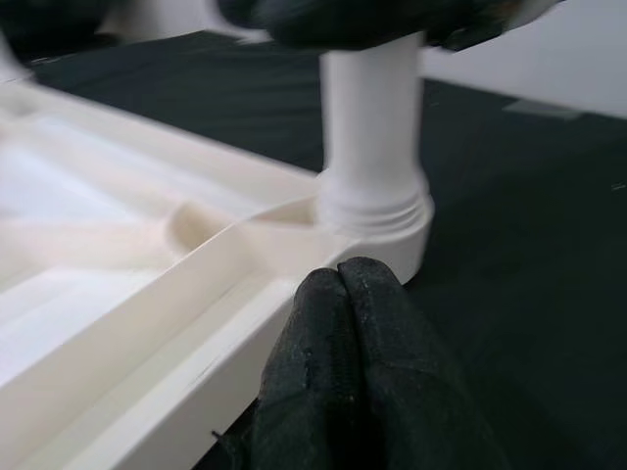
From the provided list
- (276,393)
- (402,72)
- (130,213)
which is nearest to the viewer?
(276,393)

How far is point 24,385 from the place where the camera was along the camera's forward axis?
0.474 ft

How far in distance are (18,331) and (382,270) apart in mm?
208

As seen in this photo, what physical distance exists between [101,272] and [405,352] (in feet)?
0.72

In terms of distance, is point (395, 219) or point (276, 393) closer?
point (276, 393)

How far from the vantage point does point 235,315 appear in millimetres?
200

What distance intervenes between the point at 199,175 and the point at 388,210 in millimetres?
172

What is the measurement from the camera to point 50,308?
0.21m

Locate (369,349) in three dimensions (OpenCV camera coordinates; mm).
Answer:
(9, 18, 64)

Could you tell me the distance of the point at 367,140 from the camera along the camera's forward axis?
17.2 centimetres

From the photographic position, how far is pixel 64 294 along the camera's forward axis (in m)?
0.22

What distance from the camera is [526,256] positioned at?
0.751ft

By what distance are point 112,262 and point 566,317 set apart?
0.808 ft

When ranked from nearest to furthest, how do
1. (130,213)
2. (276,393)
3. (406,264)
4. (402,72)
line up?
(276,393) → (402,72) → (406,264) → (130,213)

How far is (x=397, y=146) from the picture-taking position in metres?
0.17

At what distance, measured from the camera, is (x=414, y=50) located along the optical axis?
0.15m

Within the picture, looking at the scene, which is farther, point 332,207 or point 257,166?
point 257,166

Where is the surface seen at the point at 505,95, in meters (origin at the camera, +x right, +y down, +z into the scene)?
(0.211, -0.154, 0.431)

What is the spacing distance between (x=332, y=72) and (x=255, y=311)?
0.388 ft

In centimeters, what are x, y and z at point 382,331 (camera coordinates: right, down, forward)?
(1.2, 1.6, 6.6)

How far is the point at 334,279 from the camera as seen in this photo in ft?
0.28

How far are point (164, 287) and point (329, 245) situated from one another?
79mm

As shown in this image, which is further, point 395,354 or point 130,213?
point 130,213
